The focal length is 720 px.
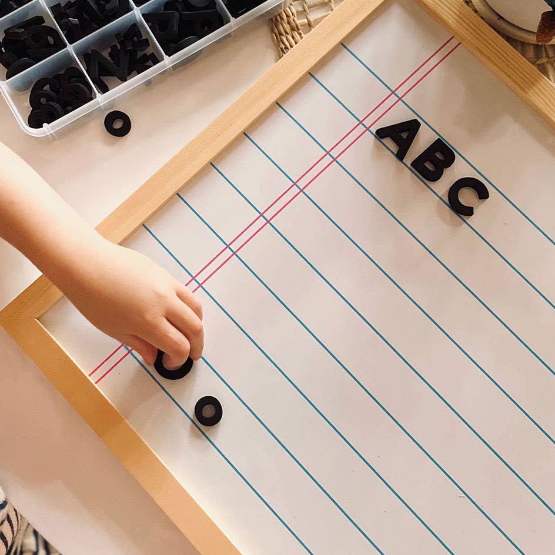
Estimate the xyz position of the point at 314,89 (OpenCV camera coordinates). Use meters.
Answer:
(0.03, -0.17, 0.63)

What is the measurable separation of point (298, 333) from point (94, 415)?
181mm

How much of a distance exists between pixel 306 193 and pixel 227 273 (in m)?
0.10

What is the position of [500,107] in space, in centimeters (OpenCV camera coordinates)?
(19, -15, 62)

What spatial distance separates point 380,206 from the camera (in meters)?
0.62

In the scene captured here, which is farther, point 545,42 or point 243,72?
point 243,72

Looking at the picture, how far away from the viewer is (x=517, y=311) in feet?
1.97

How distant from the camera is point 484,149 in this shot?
622mm

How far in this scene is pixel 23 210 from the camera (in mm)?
590

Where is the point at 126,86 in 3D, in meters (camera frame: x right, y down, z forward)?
(-0.14, -0.17, 0.63)

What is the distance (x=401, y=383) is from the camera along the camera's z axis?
59 centimetres

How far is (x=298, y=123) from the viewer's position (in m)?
0.63

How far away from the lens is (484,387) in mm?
593

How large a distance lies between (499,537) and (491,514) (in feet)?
0.06

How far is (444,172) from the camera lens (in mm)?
621

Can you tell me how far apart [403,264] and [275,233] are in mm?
111

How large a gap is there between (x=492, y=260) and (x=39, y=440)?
41 cm

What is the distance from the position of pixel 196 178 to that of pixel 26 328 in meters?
0.19

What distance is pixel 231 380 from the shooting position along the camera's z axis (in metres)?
0.60
